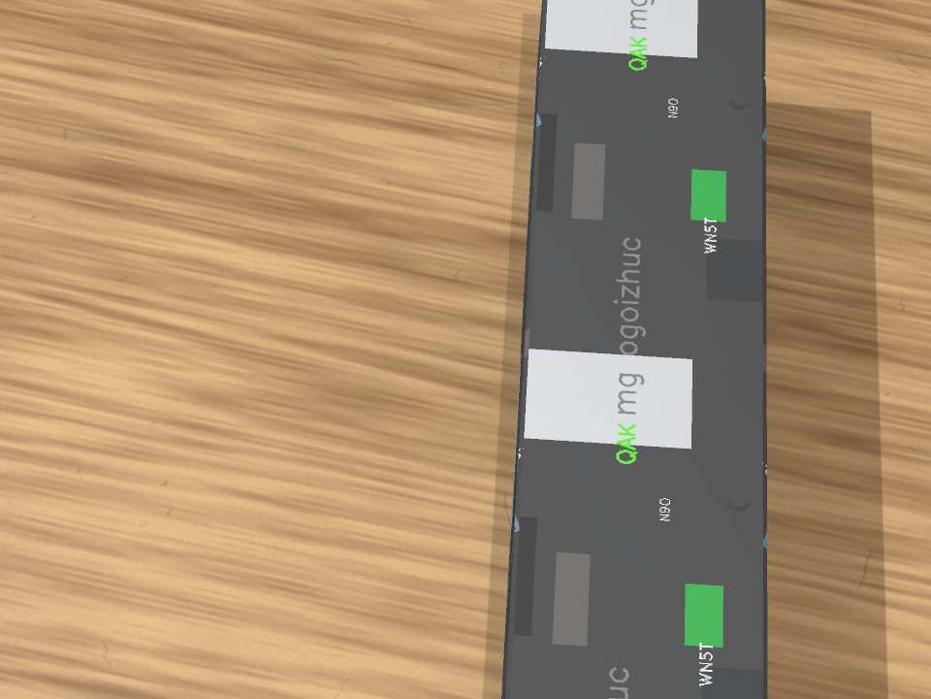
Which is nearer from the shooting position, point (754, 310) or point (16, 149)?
point (754, 310)

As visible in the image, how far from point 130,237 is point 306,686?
0.339 feet

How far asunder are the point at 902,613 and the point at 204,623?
0.416 ft

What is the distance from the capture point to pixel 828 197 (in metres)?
0.534

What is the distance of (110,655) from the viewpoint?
47.6 centimetres

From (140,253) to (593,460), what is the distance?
0.378ft

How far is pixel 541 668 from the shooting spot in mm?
434

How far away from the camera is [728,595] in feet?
1.451

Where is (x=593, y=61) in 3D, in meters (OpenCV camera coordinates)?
(0.024, -0.054, 0.501)

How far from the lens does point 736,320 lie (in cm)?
47.1

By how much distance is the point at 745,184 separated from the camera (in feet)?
1.598

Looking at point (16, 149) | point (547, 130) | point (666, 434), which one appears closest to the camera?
point (666, 434)

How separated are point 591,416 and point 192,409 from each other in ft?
0.280

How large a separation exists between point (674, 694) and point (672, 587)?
0.064 ft

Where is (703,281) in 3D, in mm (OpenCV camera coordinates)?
(42, -12, 475)

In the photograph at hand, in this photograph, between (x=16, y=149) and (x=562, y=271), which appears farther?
(x=16, y=149)

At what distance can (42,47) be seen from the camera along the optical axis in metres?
0.549

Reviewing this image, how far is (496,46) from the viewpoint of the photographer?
0.552 metres

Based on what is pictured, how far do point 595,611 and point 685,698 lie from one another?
2.1 cm

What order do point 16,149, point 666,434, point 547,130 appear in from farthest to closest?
point 16,149, point 547,130, point 666,434

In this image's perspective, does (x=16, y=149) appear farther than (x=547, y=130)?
Yes

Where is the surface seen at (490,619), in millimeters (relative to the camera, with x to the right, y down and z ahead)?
(4, 49, 482)

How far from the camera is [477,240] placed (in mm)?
526
